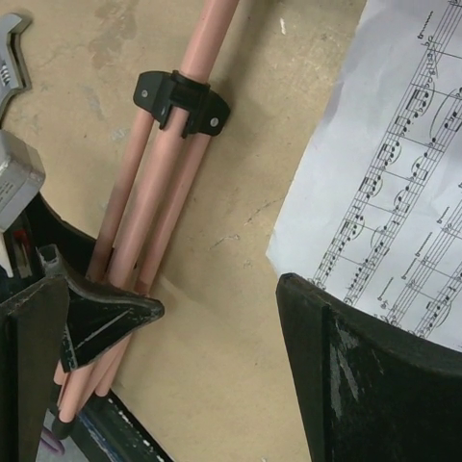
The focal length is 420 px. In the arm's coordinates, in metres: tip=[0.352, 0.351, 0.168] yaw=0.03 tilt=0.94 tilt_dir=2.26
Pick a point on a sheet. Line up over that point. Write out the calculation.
Sheet: pixel (425, 226)
Going straight down, the gripper lands at: (311, 230)
Offset right in the picture ≈ 0.056 m
Offset up in the picture ≈ 0.006 m
Picture right, in the arm's axes = (cos(yaw), sin(yaw)) = (cos(0.03), sin(0.03)) = (1.000, 0.030)
Picture up, in the arm's axes = (-sin(yaw), cos(yaw)) = (-0.030, 1.000)
Move = offset right · picture right + offset up · picture up = 0.056 · (1.000, 0.030) + 0.006 · (-0.030, 1.000) = (0.056, 0.008) m
Target = tip + move = (0.352, 0.351) + (0.056, 0.008) = (0.408, 0.359) m
Distance to move = √(0.056² + 0.008²) = 0.057 m
Lined up before the move (within 0.02 m)? 0.057 ≥ 0.02, so no
